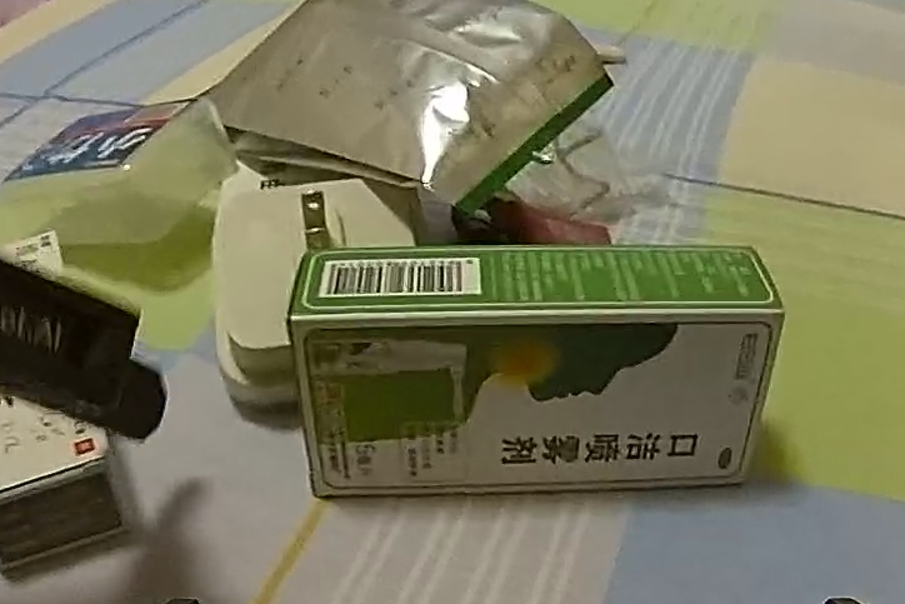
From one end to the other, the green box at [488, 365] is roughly 4 inches.
